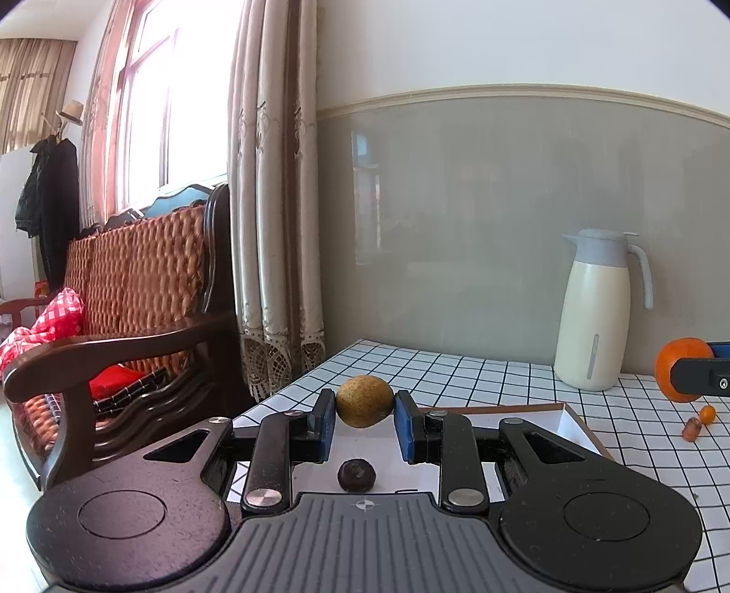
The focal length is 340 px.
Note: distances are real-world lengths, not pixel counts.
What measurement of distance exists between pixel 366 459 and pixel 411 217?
510 mm

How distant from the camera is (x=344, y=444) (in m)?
0.402

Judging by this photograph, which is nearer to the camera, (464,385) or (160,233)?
(464,385)

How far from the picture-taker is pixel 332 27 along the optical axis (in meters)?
0.721

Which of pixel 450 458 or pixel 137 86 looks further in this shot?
pixel 137 86

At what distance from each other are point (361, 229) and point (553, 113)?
0.497 m

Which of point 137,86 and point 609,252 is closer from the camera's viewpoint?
point 609,252

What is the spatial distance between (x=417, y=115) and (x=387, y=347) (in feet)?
1.705

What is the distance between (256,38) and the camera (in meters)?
0.644

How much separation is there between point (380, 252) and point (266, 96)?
1.451ft

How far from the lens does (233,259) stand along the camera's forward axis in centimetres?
76.2

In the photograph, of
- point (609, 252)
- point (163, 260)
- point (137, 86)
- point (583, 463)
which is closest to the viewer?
point (583, 463)

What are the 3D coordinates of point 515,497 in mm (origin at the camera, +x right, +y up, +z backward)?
(30, -40, -56)

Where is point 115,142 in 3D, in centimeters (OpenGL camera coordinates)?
(-140.8, 90.2, -142.9)

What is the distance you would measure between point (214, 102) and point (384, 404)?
1.330 meters

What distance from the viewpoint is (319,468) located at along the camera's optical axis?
0.352 metres

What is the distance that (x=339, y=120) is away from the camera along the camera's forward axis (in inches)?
29.72

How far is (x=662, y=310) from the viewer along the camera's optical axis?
0.499m

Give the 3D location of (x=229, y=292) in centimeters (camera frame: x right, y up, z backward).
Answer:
(-33.9, 1.4, -82.0)

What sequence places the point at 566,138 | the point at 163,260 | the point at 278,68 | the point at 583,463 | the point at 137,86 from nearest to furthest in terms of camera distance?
the point at 583,463, the point at 566,138, the point at 278,68, the point at 163,260, the point at 137,86

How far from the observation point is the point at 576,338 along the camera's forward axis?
0.502 m

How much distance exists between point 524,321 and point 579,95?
491 millimetres

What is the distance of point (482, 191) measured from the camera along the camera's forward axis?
2.105ft
